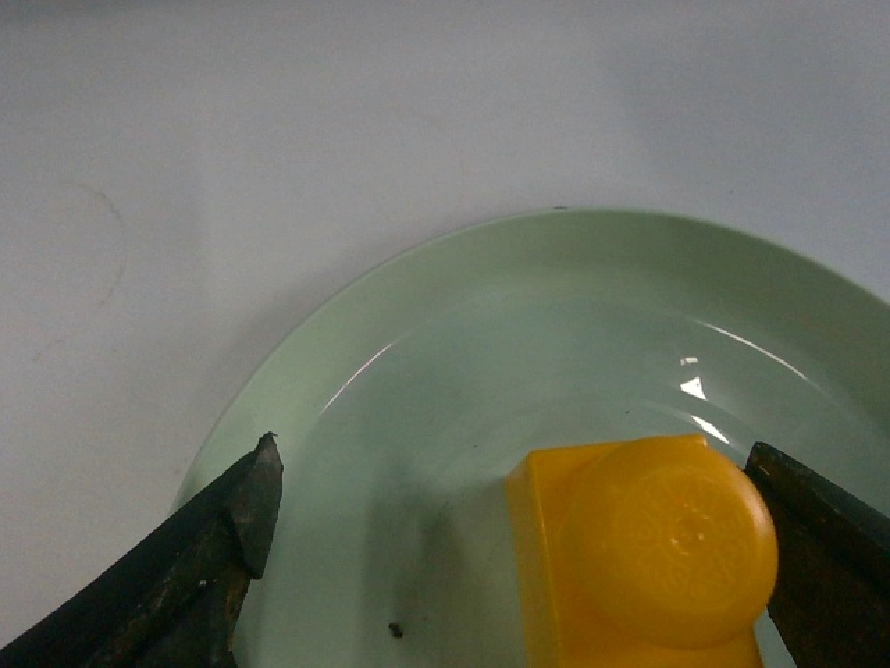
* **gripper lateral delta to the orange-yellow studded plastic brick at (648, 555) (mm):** right 15
